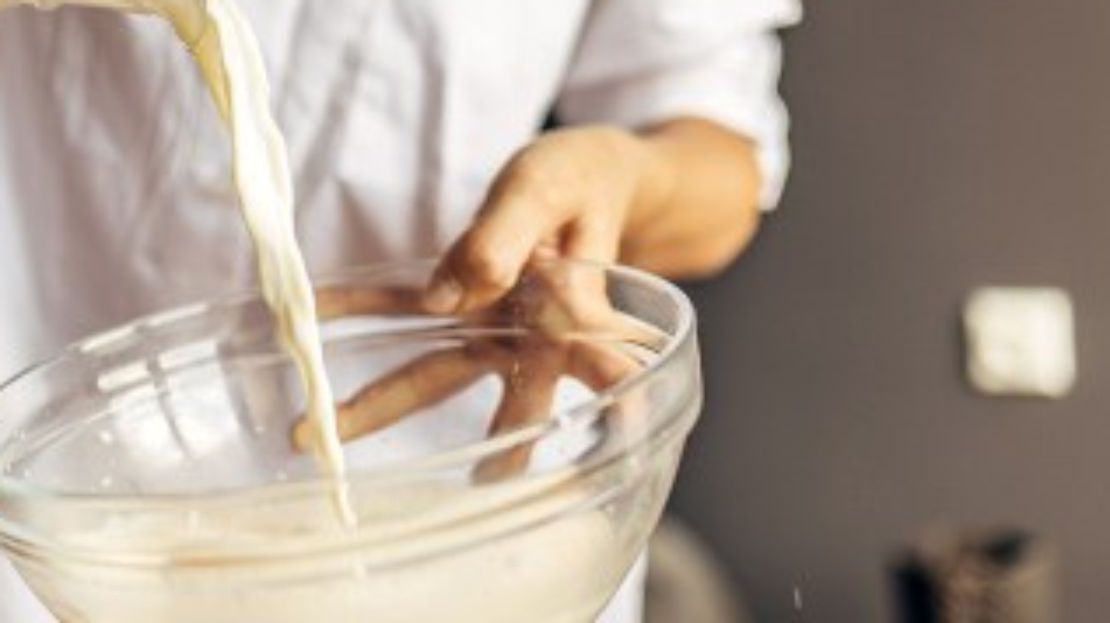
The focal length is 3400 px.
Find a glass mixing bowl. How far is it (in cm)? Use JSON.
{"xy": [428, 488], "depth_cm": 104.5}
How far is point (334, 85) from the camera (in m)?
1.513
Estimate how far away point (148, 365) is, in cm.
126.5
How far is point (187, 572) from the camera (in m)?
1.052
